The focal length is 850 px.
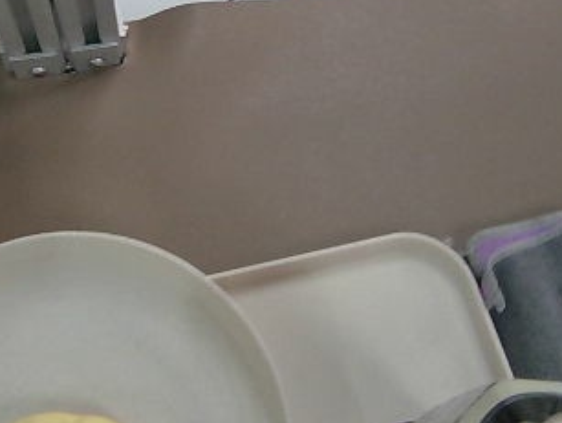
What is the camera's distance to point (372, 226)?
45.8 centimetres

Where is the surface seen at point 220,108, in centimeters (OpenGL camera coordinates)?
(-3.4, 5.7, -47.3)

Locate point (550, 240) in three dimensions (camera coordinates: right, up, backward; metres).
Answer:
(0.144, -0.015, -0.467)

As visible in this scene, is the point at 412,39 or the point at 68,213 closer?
the point at 68,213

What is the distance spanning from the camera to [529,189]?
1.573 ft

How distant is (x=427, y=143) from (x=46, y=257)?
0.22 metres

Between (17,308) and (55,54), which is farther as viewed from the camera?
(55,54)

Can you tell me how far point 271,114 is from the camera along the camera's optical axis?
0.48 metres

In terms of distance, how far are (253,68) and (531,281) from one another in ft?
0.62

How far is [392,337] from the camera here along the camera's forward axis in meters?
0.43

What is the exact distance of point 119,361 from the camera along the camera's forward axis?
409 millimetres

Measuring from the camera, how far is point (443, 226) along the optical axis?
1.520 feet

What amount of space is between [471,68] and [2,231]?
0.28m

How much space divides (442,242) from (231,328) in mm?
122

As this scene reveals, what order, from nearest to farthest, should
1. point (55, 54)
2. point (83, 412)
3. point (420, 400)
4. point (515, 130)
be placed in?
point (83, 412)
point (420, 400)
point (55, 54)
point (515, 130)

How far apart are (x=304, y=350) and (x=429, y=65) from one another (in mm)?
189

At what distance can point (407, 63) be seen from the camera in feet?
1.65

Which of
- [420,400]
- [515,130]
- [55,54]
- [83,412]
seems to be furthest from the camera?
[515,130]

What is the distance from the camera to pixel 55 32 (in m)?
0.43

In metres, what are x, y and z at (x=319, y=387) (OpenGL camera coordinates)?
(0.018, -0.084, -0.418)

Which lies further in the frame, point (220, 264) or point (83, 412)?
point (220, 264)

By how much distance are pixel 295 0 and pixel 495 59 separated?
4.90 inches

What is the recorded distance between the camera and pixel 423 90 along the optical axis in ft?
1.63
